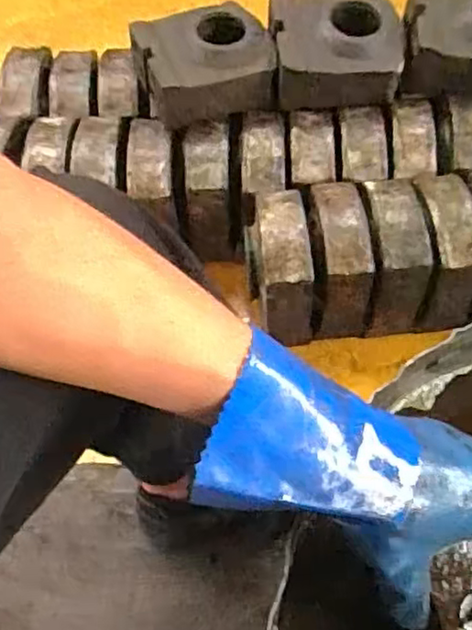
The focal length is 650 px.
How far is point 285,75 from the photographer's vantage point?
3.249 feet

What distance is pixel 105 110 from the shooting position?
3.533ft

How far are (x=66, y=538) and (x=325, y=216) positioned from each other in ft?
1.81

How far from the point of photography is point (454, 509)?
356mm

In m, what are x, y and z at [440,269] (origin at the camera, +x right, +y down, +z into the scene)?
(0.273, -0.058, 0.879)

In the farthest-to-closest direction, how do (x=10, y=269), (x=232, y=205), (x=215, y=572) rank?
(x=232, y=205) → (x=215, y=572) → (x=10, y=269)

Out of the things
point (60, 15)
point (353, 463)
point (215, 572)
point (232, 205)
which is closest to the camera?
point (353, 463)

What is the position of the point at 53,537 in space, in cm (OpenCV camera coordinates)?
(-24.3, 29.7, 84.0)

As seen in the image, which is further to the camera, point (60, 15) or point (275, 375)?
point (60, 15)

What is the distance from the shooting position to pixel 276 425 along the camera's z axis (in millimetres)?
334

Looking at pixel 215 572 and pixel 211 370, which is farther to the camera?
pixel 215 572

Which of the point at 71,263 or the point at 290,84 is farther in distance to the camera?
the point at 290,84

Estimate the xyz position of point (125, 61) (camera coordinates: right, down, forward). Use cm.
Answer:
(-17.6, -39.5, 110.1)

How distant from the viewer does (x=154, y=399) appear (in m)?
0.36

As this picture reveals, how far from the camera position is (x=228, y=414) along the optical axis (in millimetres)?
335

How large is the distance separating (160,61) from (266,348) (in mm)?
748

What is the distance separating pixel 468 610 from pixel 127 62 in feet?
3.19

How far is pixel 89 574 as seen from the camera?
0.81 metres

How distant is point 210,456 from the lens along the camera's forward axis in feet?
1.09

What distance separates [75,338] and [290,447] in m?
0.12

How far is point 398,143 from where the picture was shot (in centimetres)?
99.1

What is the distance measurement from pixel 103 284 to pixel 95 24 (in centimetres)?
143.0

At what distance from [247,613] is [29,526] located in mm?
314
